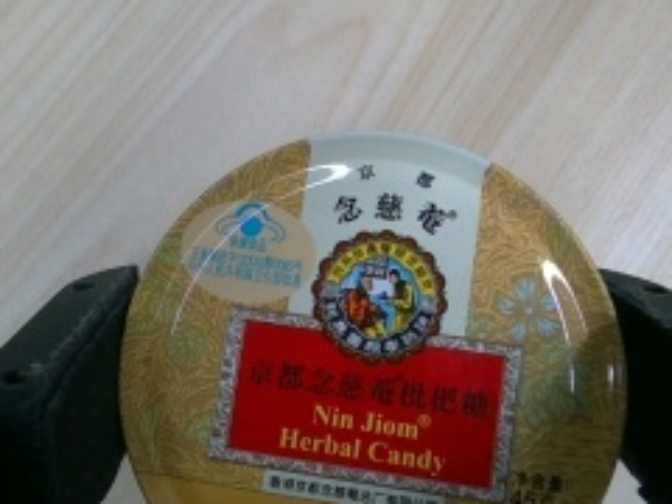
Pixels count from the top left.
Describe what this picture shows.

A round gold Nin Jiom Herbal Candy tin with a red label sits between two black gripper fingers, with a pale wood-grain surface behind it.

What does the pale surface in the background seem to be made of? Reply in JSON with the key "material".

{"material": "wood or wood-look laminate"}

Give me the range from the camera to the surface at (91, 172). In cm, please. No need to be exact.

16 cm

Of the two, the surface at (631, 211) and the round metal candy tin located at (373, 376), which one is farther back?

The surface at (631, 211)

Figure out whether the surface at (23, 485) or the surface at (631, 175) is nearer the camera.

The surface at (23, 485)

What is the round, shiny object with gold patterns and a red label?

A tin of herbal candy

